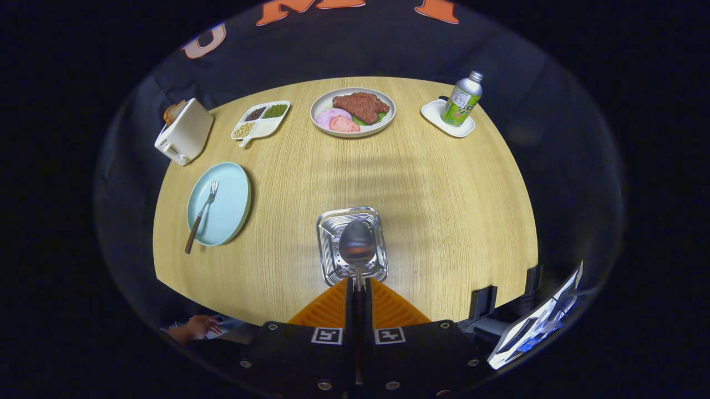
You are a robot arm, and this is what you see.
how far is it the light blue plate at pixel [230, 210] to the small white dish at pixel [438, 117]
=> 55.8 cm
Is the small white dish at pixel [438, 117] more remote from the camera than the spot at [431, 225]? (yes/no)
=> Yes
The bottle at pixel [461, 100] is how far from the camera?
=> 28.4 cm
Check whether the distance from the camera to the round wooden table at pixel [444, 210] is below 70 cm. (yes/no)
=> Yes
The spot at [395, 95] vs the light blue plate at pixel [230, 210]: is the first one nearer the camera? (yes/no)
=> No
